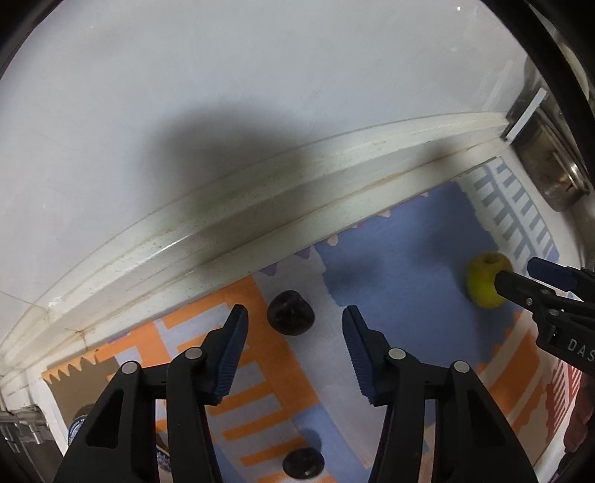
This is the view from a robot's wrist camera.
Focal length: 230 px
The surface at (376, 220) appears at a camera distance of 16.5 cm.
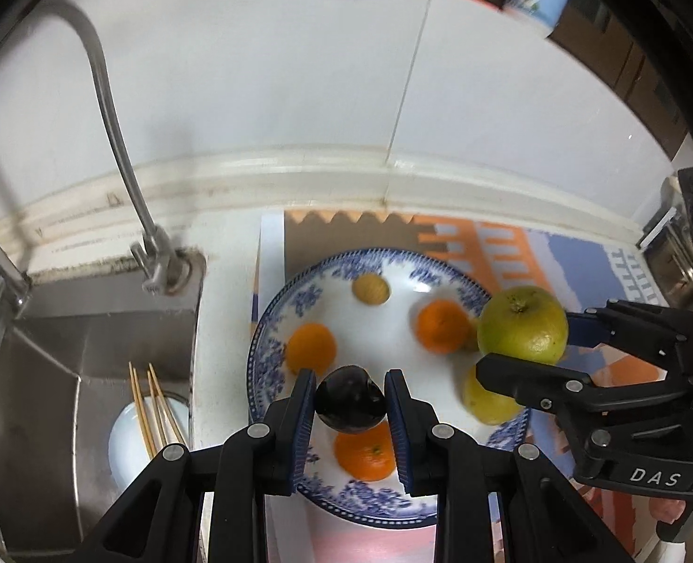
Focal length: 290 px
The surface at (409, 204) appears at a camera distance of 31.2 cm.
